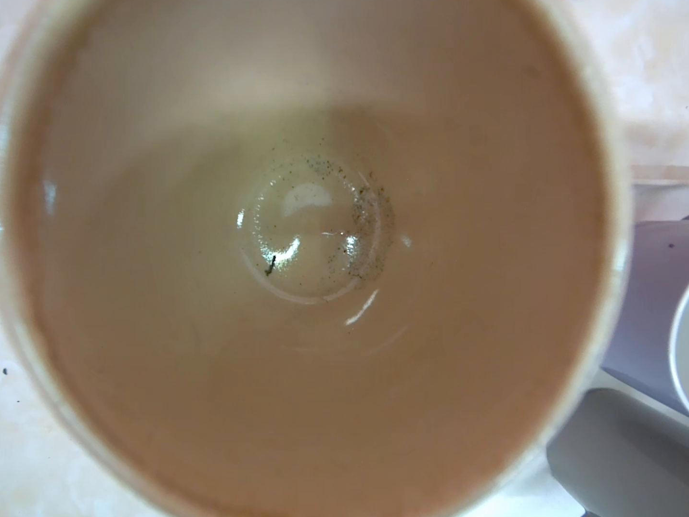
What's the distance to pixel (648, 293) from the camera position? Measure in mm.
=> ~163mm
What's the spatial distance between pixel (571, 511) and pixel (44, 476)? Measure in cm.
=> ~38.0cm
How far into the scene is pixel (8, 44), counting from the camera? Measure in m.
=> ~0.170m
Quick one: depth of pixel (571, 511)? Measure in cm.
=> ~26.3cm
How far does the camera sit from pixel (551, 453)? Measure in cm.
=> ~24.9cm
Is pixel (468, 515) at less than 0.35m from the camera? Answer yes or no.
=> Yes
